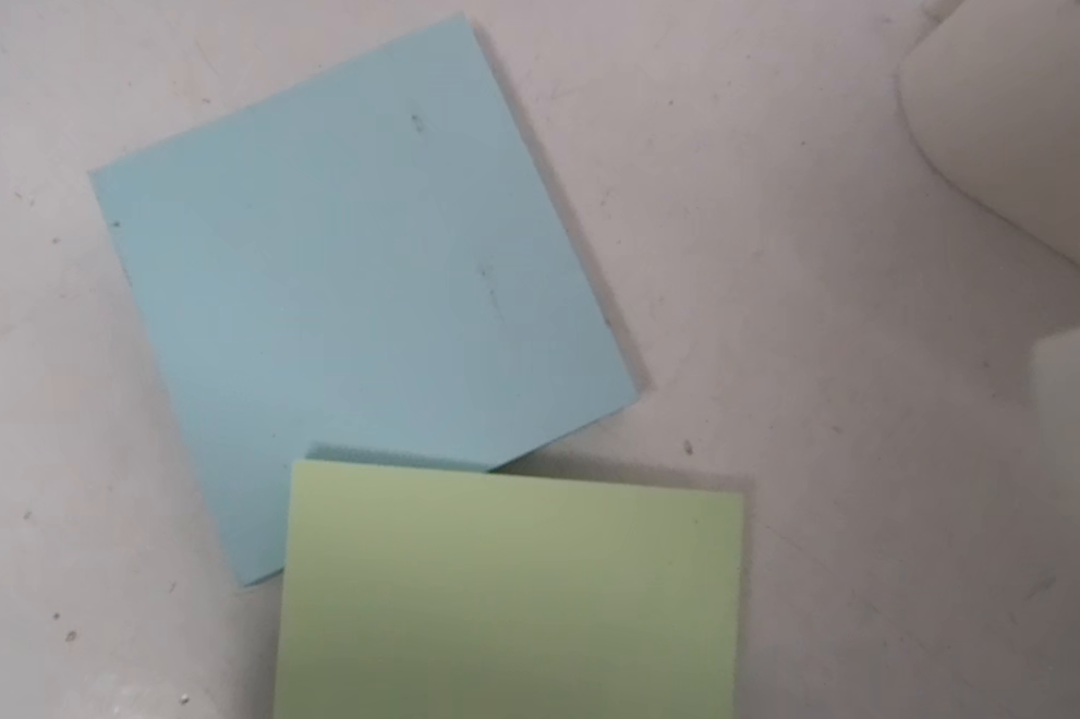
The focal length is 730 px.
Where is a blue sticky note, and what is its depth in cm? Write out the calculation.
Position in the image: (372, 313)
Edges: (164, 381), (555, 208)
Apparent size = √((555 - 164)² + (381 - 208)²) = 428 px
Actual size ≈ 7.5 cm
Distance from the camera = focal length × actual size / apparent size = 730 × 7.5 / 428 = 12.8 cm
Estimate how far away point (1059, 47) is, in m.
0.109
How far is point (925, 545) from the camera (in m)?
0.131
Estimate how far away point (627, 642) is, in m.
0.122
